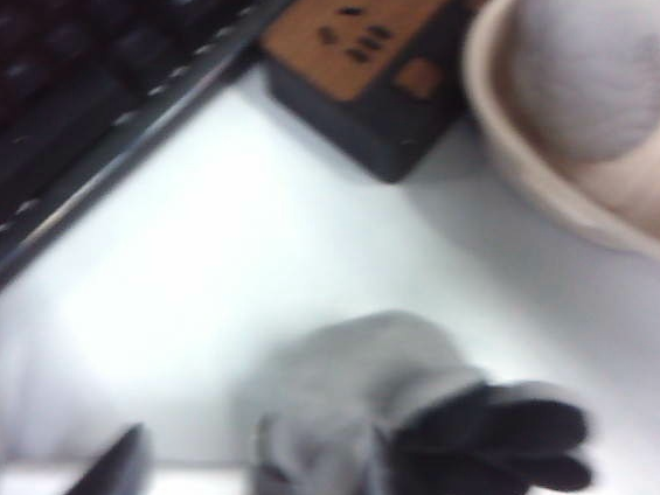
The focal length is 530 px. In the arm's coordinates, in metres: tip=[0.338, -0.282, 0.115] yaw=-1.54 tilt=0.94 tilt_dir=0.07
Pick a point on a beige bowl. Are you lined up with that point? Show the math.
Beige bowl: pixel (534, 173)
Spot straight below the gripper: (278, 444)
Offset right in the picture ≈ 0.074 m
Offset up in the picture ≈ 0.076 m
Picture right, in the arm's axes = (cos(yaw), sin(yaw)) = (cos(-1.54), sin(-1.54)) = (0.031, -1.000)
Picture up, in the arm's axes = (-sin(yaw), cos(yaw)) = (1.000, 0.031)
Move = offset right × picture right + offset up × picture up = 0.074 × (0.031, -1.000) + 0.076 × (1.000, 0.031) = (0.078, -0.072) m
New position = tip + move = (0.338, -0.282) + (0.078, -0.072) = (0.416, -0.354) m
Distance to move = √(0.078² + (-0.072)²) = 0.106 m
Lined up (within 0.02 m)? 0.106 ≥ 0.02, so no
